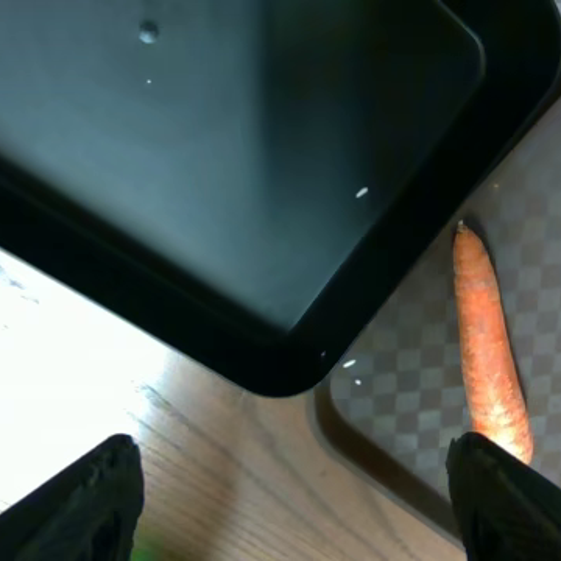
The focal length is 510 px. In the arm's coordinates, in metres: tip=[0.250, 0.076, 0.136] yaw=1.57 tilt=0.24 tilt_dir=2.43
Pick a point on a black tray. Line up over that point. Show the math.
Black tray: at (158, 141)
Going straight down, the gripper lands at: (241, 269)
Offset right in the image ~ -0.034 m
Offset up in the image ~ 0.057 m
Image right, in the arm's axes = (cos(yaw), sin(yaw)) = (cos(1.57), sin(1.57)) = (0.001, 1.000)
Image up, in the arm's axes = (-sin(yaw), cos(yaw)) = (-1.000, 0.001)
Move = offset right * image right + offset up * image up = -0.034 * (0.001, 1.000) + 0.057 * (-1.000, 0.001) = (-0.057, -0.034) m
Goal = tip + move = (0.250, 0.076) + (-0.057, -0.034) = (0.193, 0.042) m
Length of the move = sqrt((-0.057)**2 + (-0.034)**2) = 0.066 m
Already lined up (within 0.02 m)? 0.066 >= 0.02, so no
